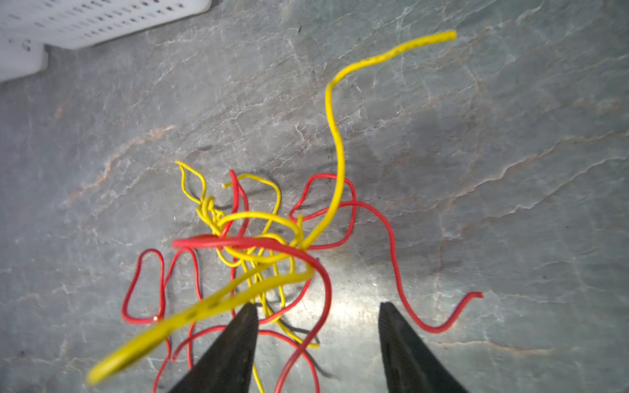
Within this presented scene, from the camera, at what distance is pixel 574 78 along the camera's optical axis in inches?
4.90

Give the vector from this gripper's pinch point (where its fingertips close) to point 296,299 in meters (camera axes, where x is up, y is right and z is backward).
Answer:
(-0.027, -0.015, -0.069)

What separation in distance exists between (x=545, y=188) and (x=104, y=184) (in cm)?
37.8

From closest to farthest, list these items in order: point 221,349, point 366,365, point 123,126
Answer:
1. point 221,349
2. point 366,365
3. point 123,126

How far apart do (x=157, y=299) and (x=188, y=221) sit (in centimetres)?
8.0

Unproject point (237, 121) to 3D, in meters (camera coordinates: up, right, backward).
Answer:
(0.054, -0.069, -0.190)

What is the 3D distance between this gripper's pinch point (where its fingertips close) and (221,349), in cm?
3.9

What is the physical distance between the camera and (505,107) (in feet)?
0.438

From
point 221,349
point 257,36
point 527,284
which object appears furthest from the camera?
point 257,36

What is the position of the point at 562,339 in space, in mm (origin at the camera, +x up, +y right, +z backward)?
(-79, 137, -123)

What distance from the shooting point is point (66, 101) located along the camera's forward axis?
0.262 meters

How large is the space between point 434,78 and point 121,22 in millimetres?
266

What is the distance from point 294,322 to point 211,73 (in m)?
0.211

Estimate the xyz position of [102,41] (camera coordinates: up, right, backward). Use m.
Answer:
(0.151, -0.237, -0.241)

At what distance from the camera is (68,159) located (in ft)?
0.846

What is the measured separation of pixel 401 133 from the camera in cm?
15.1

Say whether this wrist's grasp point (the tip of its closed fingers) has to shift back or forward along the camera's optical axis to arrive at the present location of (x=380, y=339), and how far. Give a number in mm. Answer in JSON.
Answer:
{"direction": "back", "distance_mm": 19}

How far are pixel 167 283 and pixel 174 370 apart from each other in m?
0.073

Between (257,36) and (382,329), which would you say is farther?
(257,36)

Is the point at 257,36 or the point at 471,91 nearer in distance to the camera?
the point at 471,91

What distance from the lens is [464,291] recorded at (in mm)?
137

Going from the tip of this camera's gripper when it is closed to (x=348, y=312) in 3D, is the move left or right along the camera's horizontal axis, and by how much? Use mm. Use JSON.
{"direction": "right", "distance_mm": 23}

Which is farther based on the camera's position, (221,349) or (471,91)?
(471,91)

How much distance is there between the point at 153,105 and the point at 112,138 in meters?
0.065

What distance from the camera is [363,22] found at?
160mm

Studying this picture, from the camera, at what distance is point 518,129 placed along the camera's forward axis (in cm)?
13.1

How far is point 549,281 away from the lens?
0.125m
